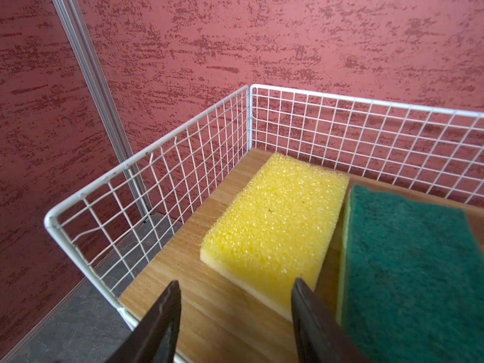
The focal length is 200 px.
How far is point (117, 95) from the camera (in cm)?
52.8
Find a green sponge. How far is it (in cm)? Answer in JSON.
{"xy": [424, 306], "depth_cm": 9.6}
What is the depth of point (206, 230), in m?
0.158
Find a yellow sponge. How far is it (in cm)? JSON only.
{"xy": [265, 243], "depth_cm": 12.2}
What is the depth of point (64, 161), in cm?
50.3
